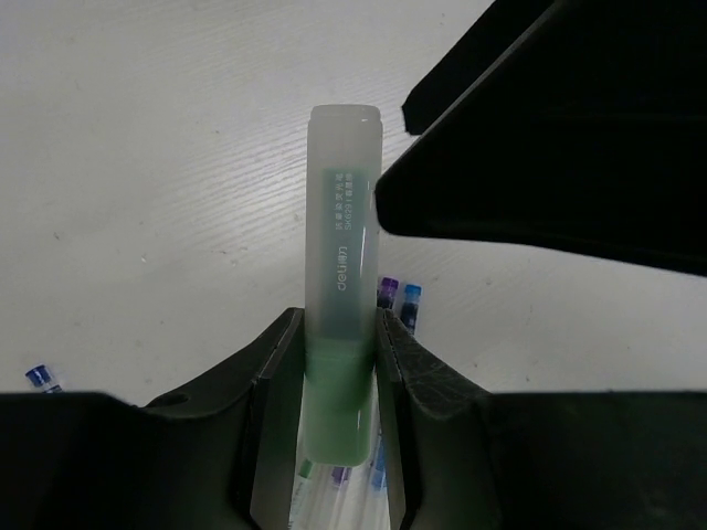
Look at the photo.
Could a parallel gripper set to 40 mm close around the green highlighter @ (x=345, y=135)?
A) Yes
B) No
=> A) Yes
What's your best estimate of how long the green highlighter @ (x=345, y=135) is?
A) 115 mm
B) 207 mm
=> A) 115 mm
